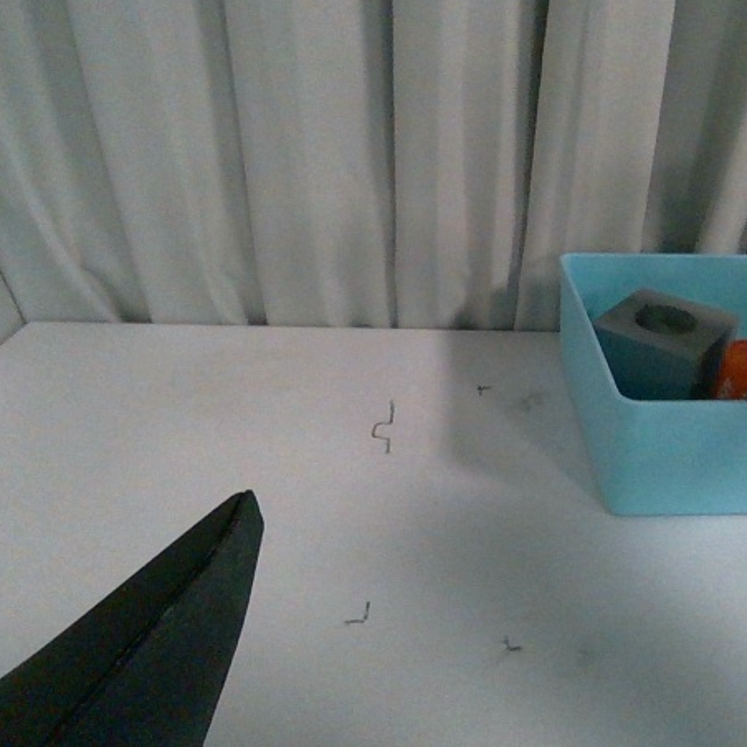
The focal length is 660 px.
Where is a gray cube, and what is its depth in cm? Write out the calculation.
Position in the image: (663, 342)
Edge pixels: (596, 331), (717, 365)
Apparent size = √((717 − 596)² + (365 − 331)²) = 126 px
Physical size ≈ 9.4 cm
Distance from the camera = focal length × physical size ÷ apparent size = 660 × 9.4 ÷ 126 = 49.2 cm
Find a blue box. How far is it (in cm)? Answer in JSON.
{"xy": [696, 456], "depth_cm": 42.4}
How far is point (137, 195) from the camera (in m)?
0.587
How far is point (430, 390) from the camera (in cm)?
58.9
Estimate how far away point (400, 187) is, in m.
0.577
